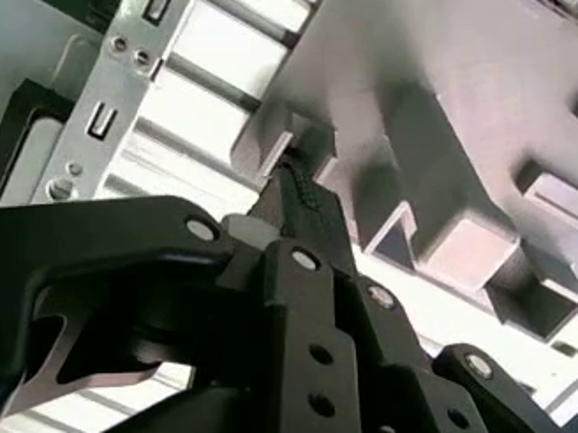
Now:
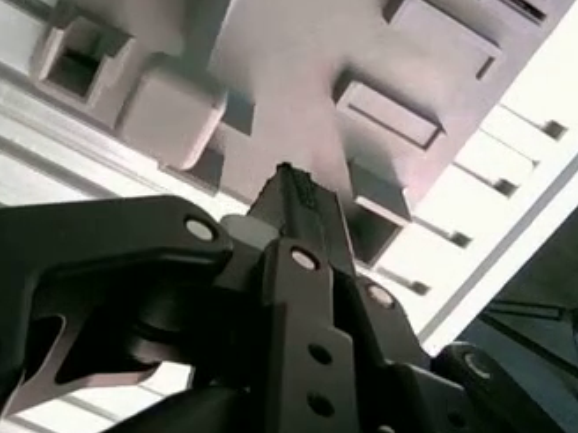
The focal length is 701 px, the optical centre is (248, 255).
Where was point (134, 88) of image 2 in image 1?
[444, 225]
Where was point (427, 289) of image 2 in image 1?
[575, 351]
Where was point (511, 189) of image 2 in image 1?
out of view
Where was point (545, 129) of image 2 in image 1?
out of view
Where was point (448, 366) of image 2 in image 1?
on the gripper
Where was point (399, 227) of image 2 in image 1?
out of view
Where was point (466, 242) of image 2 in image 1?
out of view
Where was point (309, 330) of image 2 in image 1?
on the gripper
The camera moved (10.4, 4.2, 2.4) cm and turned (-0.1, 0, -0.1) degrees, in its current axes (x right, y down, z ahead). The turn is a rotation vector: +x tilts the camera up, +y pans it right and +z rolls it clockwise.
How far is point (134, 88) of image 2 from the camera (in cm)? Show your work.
Same point in image 1: (444, 225)
Lens distortion: small
Without the rotation = (444, 225) rotated by (0.1, 0, 0.1) degrees = (444, 224)
Disparity in x = 444 − 134 = 310 px
Pixels from centre = 444 − 248 = 196 px
Depth = (focal length × move right − pixels from centre × move ahead) ÷ disparity = (701 × 10.4 − 196 × 2.4) ÷ 310 = (7290.4 − 470.4) ÷ 310 = 6820 ÷ 310 = 22.0 cm
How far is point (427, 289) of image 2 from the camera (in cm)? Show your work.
Same point in image 1: (575, 351)
Lens distortion: small
Without the rotation = (575, 351) rotated by (0.1, 0, 0.1) degrees = (575, 350)
Disparity in x = 575 − 427 = 148 px
Pixels from centre = 575 − 248 = 327 px
Depth = (focal length × move right − pixels from centre × move ahead) ÷ disparity = (701 × 10.4 − 327 × 2.4) ÷ 148 = (7290.4 − 784.8) ÷ 148 = 6505.6 ÷ 148 = 44.0 cm
